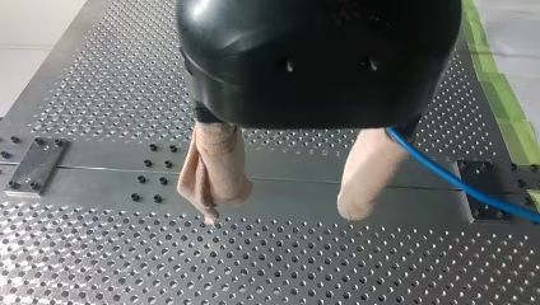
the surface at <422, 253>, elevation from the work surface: 0.0cm
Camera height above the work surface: 44.6cm
